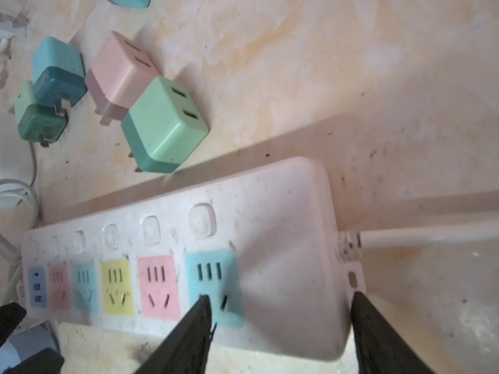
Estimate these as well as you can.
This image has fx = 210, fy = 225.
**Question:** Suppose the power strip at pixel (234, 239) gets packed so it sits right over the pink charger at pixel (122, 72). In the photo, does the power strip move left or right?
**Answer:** left

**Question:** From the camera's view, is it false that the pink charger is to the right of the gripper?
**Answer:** yes

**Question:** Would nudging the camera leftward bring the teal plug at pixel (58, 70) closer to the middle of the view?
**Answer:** yes

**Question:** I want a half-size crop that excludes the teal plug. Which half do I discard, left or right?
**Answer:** left

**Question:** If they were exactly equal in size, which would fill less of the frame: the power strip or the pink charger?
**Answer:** the pink charger

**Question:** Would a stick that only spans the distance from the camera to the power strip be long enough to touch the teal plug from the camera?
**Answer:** no

